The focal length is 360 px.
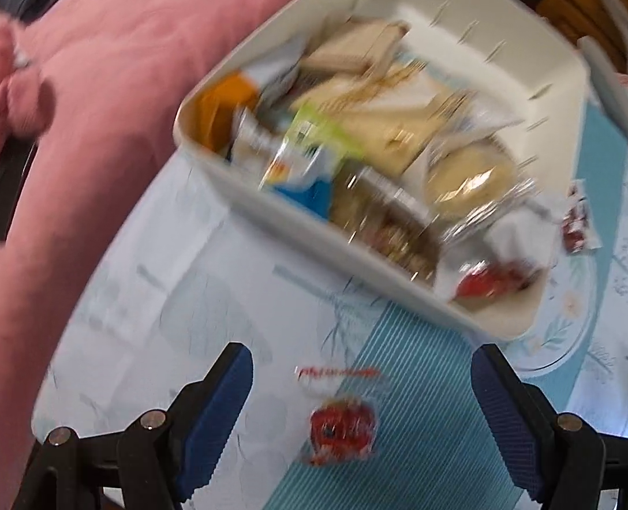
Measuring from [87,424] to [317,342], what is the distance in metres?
0.20

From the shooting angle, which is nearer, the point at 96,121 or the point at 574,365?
the point at 574,365

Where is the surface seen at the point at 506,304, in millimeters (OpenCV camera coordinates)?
(125, 33, 207)

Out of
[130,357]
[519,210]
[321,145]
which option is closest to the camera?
[519,210]

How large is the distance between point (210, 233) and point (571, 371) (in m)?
0.36

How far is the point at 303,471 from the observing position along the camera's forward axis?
0.23 meters

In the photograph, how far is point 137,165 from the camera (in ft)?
1.41

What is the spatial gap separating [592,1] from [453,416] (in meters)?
1.10

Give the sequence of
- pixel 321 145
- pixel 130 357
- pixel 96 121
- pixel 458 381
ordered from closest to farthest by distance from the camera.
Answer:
pixel 321 145
pixel 130 357
pixel 458 381
pixel 96 121

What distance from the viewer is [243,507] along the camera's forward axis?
0.702 ft

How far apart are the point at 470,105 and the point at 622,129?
375mm

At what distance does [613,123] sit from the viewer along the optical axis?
35.7cm

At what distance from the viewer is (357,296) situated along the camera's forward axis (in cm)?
25.7

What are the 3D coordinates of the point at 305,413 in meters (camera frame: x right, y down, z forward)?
(-0.009, 0.112, 0.236)

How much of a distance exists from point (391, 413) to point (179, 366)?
15.8 centimetres

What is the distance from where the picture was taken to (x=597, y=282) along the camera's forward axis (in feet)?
0.97

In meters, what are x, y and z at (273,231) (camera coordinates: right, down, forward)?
(-0.029, -0.017, 0.252)

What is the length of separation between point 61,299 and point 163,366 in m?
0.29

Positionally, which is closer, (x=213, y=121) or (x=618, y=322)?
(x=213, y=121)

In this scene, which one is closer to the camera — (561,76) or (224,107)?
(224,107)

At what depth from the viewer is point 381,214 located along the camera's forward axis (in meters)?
0.22

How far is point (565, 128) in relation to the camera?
0.24 metres

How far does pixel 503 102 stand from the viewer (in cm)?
31.6
